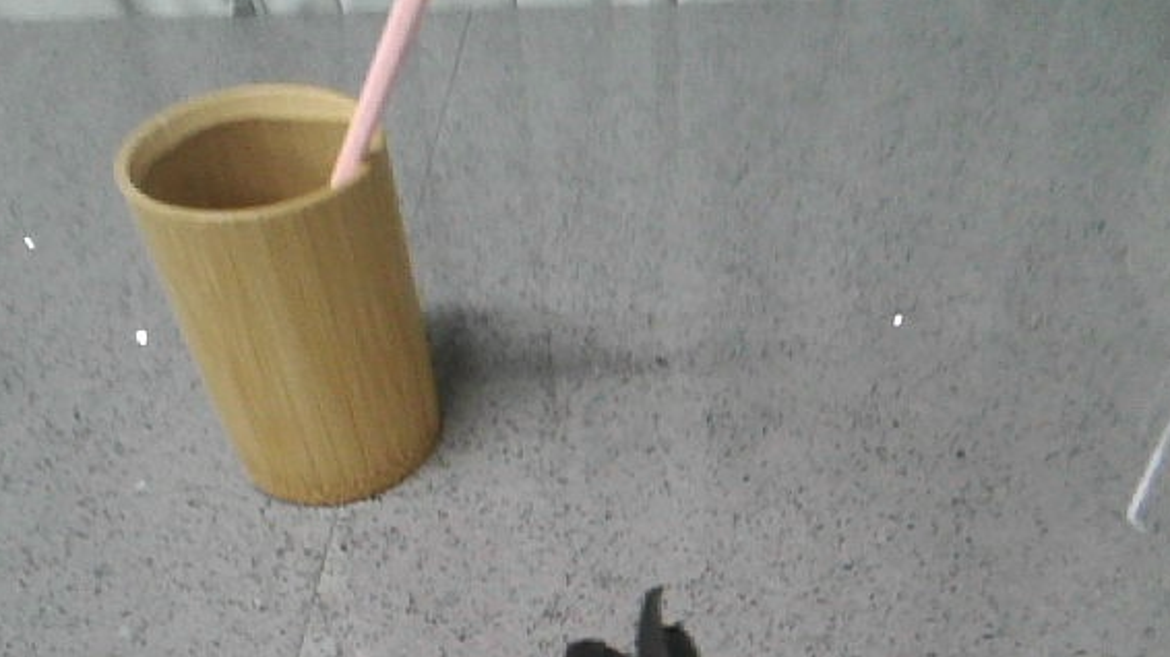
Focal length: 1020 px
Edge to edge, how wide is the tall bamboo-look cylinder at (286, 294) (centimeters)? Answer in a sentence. The span of the tall bamboo-look cylinder at (286, 294) from edge to edge is 7.9 cm.
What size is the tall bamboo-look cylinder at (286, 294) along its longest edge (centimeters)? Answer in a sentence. Lengthwise, the tall bamboo-look cylinder at (286, 294) comes in at around 14.8 cm.
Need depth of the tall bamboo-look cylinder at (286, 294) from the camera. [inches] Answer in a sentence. The tall bamboo-look cylinder at (286, 294) has a depth from the camera of 12.3 in.
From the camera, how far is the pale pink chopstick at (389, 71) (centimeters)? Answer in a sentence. The range from the camera to the pale pink chopstick at (389, 71) is 28.6 cm.
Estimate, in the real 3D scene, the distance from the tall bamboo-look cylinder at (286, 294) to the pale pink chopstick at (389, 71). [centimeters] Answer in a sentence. Going straight from the tall bamboo-look cylinder at (286, 294) to the pale pink chopstick at (389, 71) covers 7.4 cm.
